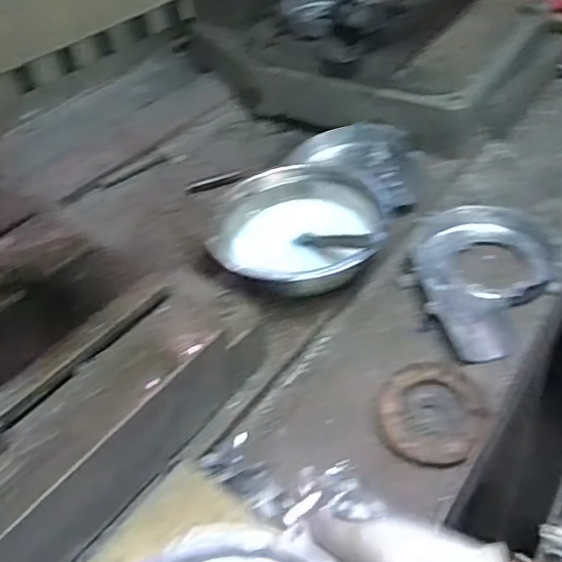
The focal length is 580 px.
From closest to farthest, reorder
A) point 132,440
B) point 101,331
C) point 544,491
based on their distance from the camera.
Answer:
point 132,440, point 101,331, point 544,491

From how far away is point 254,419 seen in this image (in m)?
0.535

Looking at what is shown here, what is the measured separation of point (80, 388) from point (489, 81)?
0.662 m

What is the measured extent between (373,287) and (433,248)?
8.8 centimetres

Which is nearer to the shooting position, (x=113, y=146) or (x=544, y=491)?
(x=544, y=491)

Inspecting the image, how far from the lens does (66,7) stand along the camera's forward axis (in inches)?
11.24

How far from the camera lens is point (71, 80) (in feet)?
3.857

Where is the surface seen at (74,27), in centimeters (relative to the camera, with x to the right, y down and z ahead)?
(-10.8, -13.2, 29.2)

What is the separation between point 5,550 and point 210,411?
171 millimetres

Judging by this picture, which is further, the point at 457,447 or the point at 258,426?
the point at 258,426

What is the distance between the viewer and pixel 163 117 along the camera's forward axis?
0.958m

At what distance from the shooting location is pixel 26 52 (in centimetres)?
27.7

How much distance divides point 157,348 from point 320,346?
0.570ft

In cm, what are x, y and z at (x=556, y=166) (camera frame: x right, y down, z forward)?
(35.9, -15.0, 73.1)

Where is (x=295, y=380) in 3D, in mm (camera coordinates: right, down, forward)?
(14, 92, 560)

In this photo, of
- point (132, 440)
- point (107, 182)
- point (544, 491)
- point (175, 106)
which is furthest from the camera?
point (175, 106)

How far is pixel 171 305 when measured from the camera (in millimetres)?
523

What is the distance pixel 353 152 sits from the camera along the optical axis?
2.572ft

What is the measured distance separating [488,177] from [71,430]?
0.579m

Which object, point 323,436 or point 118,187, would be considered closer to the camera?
point 323,436

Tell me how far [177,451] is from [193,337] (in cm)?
9.2

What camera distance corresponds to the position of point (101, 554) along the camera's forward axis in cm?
43.7

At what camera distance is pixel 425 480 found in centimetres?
46.9
